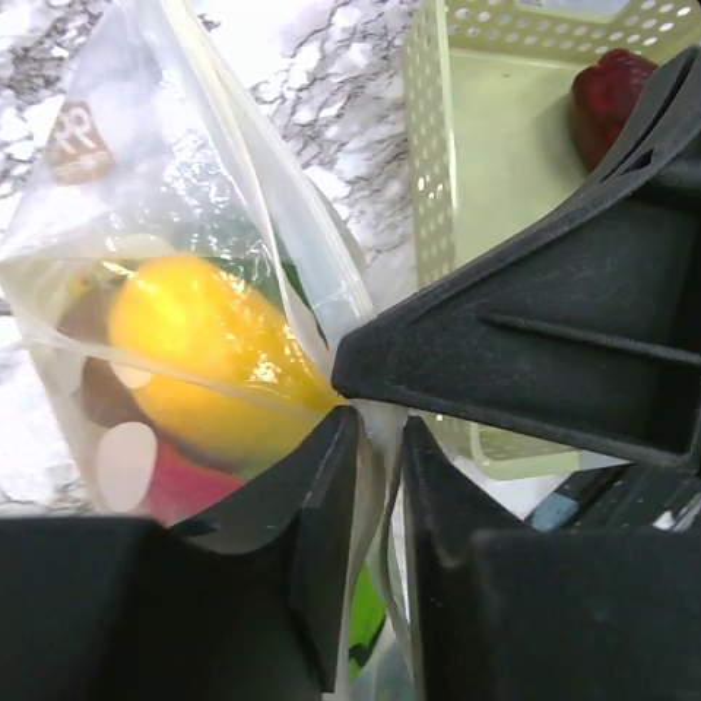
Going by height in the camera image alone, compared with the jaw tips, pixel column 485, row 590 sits lower.
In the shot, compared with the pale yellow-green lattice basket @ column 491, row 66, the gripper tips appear lower.
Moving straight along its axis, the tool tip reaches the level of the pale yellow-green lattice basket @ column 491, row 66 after 13.2 inches.
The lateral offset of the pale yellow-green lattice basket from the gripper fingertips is 2.8 inches to the right.
